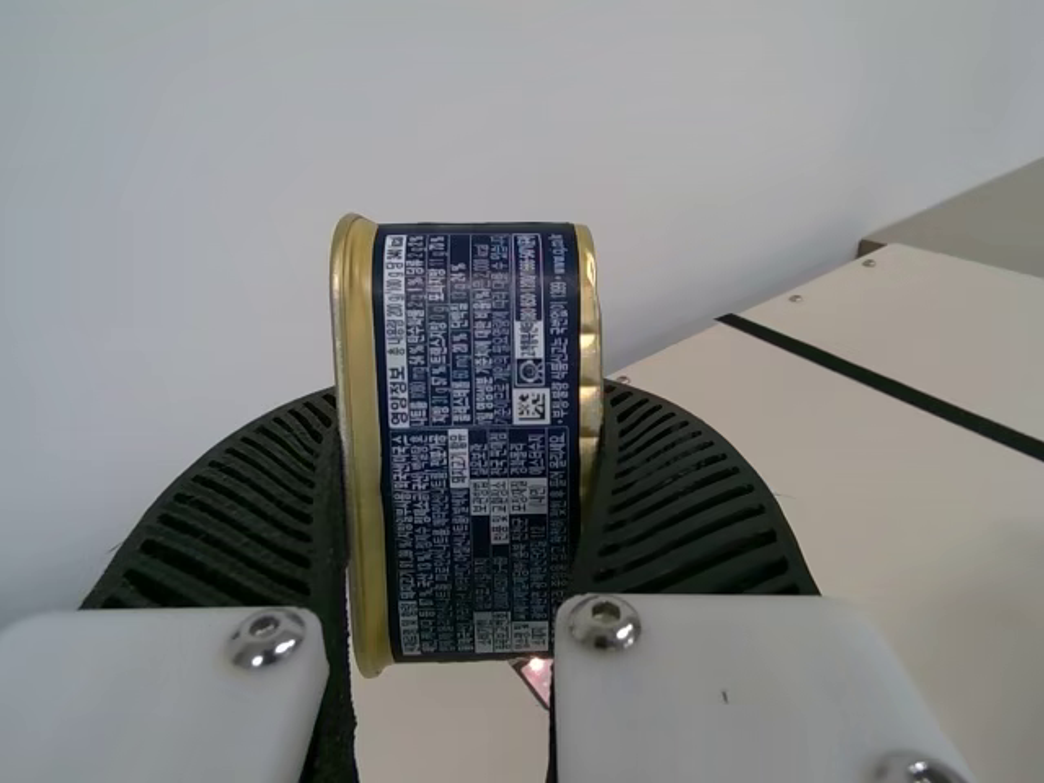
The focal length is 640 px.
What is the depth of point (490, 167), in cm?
52.7
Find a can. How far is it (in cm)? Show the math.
Position in the image: (468, 322)
Opposite edges: (460, 224), (485, 657)
Apparent span = sqrt((485 - 460)^2 + (657 - 224)^2) = 434 px
Real span: about 7.9 cm
Depth = focal length * real span / apparent span = 640 * 7.9 / 434 = 11.6 cm
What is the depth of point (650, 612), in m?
0.069
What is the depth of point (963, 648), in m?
0.369
